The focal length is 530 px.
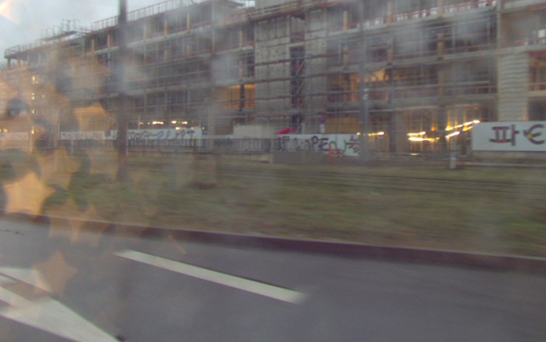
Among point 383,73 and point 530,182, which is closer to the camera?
point 530,182

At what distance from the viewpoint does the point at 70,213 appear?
980cm

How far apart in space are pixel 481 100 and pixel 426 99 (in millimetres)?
5377

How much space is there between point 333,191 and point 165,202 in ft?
19.6

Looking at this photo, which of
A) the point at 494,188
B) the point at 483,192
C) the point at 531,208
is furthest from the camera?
the point at 494,188

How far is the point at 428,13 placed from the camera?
158 feet

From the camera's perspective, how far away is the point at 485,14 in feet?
143

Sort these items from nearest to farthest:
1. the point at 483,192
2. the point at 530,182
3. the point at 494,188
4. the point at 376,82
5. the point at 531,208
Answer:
the point at 531,208 → the point at 483,192 → the point at 494,188 → the point at 530,182 → the point at 376,82

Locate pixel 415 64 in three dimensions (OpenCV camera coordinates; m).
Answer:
(13.65, -9.87, 49.37)

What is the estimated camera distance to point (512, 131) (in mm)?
36910

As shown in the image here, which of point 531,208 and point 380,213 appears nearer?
point 380,213

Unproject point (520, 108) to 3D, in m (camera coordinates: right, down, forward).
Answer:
(17.66, -4.33, 36.87)

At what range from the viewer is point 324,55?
187ft

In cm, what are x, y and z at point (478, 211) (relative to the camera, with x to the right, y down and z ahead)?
(419, 80, 1072)

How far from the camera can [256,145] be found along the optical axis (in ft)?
184

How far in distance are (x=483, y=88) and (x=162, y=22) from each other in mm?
48130

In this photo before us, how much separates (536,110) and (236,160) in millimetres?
27772

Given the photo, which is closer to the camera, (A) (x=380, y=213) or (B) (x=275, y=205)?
(A) (x=380, y=213)

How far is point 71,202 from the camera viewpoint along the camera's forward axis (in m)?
11.6

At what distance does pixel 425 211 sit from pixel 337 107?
4551 cm

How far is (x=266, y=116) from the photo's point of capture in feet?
207

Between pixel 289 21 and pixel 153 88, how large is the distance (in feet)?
92.4

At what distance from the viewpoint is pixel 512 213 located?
9924mm
